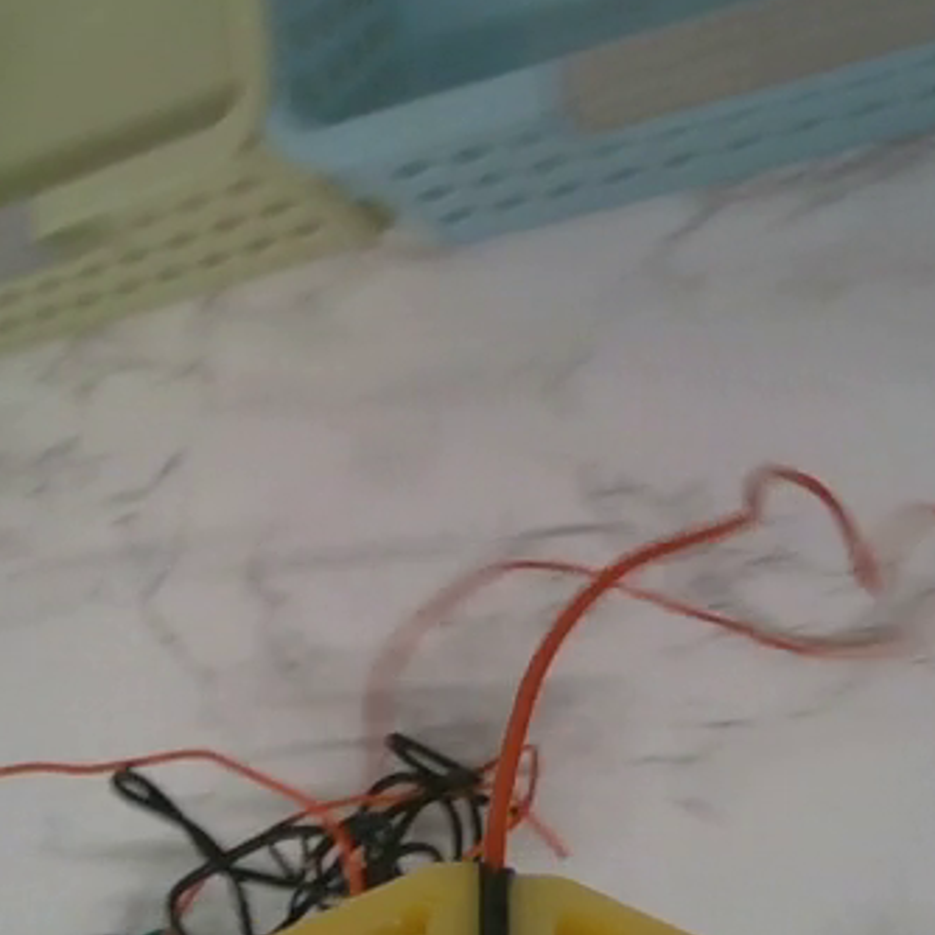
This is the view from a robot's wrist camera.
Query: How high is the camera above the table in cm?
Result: About 27.6 centimetres.
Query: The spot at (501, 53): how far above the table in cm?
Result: About 0.0 centimetres.
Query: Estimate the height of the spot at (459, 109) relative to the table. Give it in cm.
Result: About 8.2 centimetres.
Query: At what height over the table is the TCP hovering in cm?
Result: About 18.4 centimetres.
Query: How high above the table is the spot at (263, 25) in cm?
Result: About 8.5 centimetres.
